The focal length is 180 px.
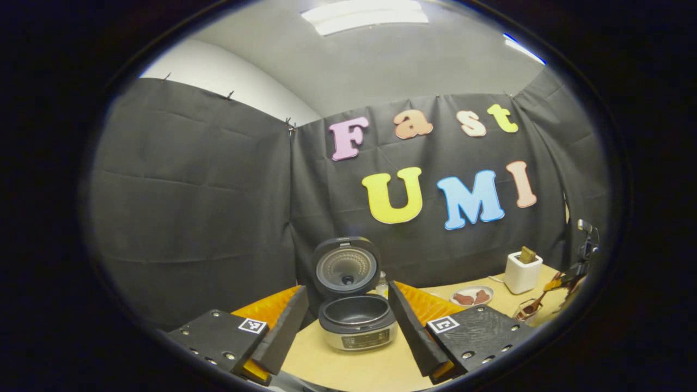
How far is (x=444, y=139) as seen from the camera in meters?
0.92

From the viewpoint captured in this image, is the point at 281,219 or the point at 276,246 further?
the point at 281,219

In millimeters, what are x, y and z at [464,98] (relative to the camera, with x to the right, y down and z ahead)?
(894, -872, 900)

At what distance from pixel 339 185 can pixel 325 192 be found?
0.11 meters

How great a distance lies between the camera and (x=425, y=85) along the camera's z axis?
2148 millimetres

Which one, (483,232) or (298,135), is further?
(298,135)

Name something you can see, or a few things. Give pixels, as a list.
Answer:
- light panel (365, 13)

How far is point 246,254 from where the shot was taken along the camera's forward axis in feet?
2.65

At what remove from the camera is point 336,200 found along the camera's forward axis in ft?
3.66

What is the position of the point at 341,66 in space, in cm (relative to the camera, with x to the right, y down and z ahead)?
(-11.6, -231.9, 196.9)

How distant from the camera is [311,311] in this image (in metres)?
1.05

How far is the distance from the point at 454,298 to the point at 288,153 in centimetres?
157.9

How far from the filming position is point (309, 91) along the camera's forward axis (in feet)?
8.45

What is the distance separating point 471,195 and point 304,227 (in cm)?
107.5

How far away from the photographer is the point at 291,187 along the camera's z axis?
1.26 metres

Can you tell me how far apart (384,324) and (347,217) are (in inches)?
29.93

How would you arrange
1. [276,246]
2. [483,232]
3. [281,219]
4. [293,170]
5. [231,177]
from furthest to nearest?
1. [293,170]
2. [281,219]
3. [276,246]
4. [231,177]
5. [483,232]

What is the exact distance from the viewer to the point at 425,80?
2.03 m
